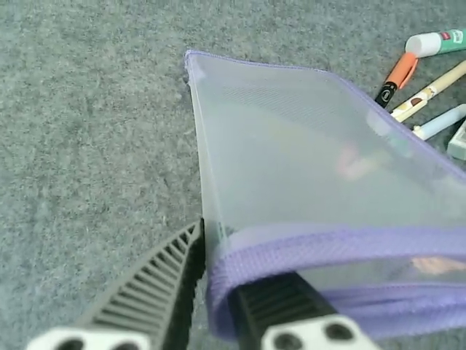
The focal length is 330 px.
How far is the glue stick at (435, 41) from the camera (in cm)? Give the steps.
Real size ≈ 1.9 cm
Edges: (434, 32), (438, 53)
Size in the image = √((438 − 434)² + (53 − 32)²) = 21 px
Distance from the camera = focal length × real size / size in the image = 330 × 1.9 / 21 = 29.9 cm
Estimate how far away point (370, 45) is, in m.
0.30
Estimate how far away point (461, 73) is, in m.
0.31
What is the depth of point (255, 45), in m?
0.28
